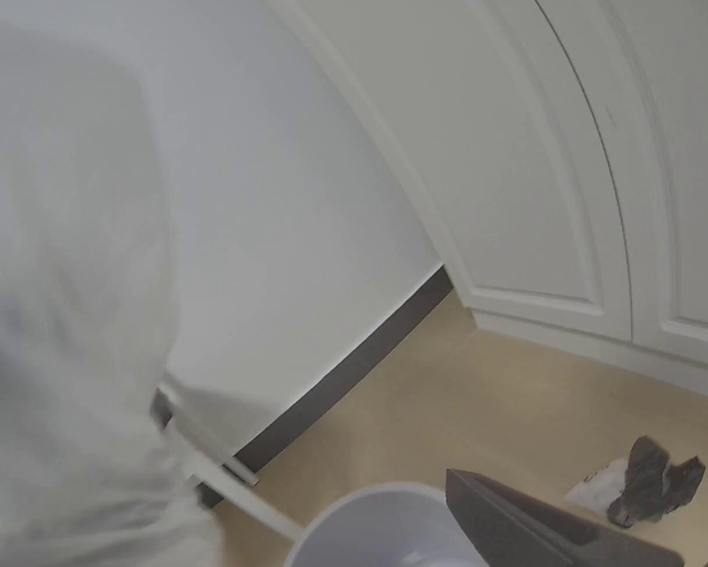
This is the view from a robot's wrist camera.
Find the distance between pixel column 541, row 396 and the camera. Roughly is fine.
Somewhere near 52 cm.

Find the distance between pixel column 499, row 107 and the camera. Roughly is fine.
Somewhere near 37 cm.

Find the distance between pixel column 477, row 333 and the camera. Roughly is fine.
Somewhere near 78 cm.

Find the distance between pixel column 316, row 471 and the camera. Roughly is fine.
Somewhere near 64 cm.

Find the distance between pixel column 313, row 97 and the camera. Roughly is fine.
Somewhere near 76 cm.

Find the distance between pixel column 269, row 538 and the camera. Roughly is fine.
Somewhere near 50 cm.

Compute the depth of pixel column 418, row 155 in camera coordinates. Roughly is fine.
Roughly 55 cm.

